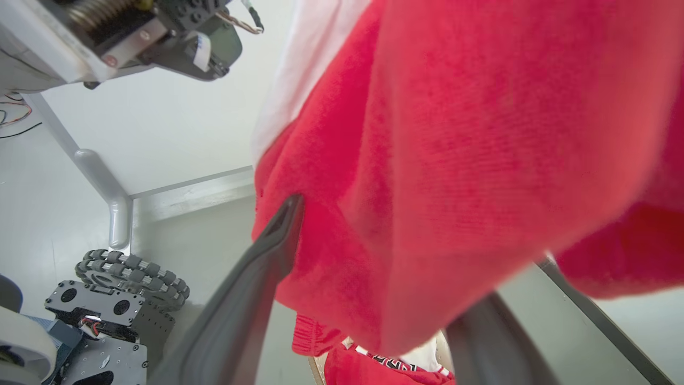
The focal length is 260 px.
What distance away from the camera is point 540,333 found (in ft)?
2.13

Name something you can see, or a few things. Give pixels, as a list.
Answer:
- corner rail (109,186)

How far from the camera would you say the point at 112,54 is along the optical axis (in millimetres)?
90

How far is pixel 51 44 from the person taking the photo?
78 millimetres
